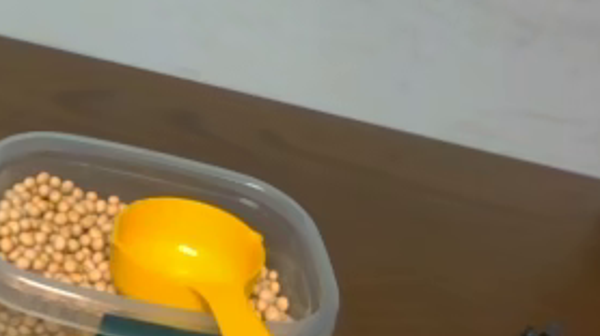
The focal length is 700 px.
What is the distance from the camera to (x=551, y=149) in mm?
754

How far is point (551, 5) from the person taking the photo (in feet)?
2.204

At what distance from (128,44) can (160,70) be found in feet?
0.123

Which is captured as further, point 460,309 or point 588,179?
point 588,179

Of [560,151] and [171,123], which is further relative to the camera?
[560,151]

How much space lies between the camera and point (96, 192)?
0.329m

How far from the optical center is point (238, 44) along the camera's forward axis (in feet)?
2.035

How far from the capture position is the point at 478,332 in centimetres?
43.5

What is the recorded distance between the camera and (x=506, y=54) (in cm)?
68.7

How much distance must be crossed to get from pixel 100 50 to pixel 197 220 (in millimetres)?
334

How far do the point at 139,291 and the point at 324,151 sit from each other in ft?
1.093

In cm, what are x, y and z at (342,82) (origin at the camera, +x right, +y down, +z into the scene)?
(3.4, -7.8, 66.3)

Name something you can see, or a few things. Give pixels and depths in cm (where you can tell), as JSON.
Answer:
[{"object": "bright-yellow scoop", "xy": [214, 298], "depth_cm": 26.5}, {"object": "clear tub", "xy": [42, 296]}]

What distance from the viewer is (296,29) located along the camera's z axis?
626 millimetres

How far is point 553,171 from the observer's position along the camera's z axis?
72.7 centimetres

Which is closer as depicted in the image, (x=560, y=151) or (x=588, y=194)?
(x=588, y=194)

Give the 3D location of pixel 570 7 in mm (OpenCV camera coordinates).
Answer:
(229, -141, 678)

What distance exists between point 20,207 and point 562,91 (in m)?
0.567
